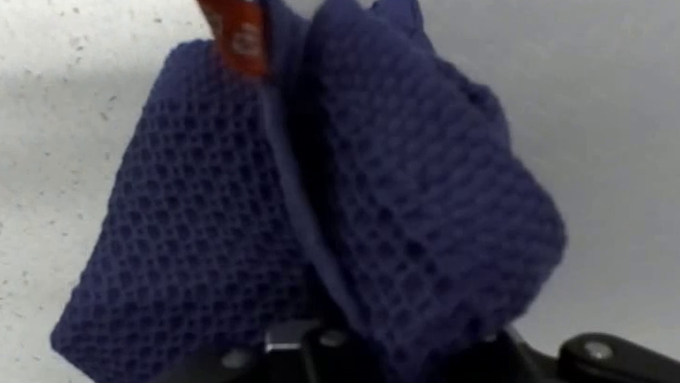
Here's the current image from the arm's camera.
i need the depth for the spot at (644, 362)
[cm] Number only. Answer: 12
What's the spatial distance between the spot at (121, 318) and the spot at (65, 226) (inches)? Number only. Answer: 6
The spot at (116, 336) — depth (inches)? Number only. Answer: 6
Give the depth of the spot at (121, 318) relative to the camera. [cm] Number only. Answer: 15
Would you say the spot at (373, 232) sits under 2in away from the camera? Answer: no
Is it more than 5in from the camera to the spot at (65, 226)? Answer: yes
